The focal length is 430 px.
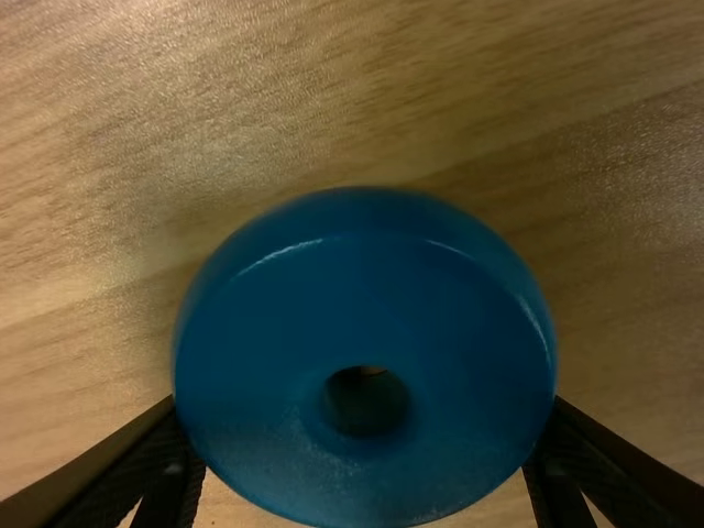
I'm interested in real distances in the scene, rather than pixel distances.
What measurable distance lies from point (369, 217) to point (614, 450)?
0.163 feet

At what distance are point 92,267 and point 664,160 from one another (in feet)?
0.34

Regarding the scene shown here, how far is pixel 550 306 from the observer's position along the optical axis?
85 mm

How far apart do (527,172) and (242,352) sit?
0.184ft

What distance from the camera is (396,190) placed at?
0.230 feet

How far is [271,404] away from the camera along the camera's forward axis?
0.07 meters

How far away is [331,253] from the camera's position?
0.195 ft

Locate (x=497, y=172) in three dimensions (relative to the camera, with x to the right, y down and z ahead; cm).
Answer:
(2.4, -1.5, 7.4)

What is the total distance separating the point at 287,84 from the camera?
68mm

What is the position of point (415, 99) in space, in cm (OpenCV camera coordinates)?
(1.0, -2.6, 6.9)

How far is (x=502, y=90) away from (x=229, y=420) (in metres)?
0.07

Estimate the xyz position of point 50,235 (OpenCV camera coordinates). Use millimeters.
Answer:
(-56, -5, 78)

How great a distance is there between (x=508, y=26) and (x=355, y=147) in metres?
0.03

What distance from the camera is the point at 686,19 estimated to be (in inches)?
2.56

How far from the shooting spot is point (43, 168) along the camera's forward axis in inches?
2.86

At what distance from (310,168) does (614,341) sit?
2.80 inches

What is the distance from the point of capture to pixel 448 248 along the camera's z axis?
0.06 m

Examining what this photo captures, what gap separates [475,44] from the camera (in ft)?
0.22
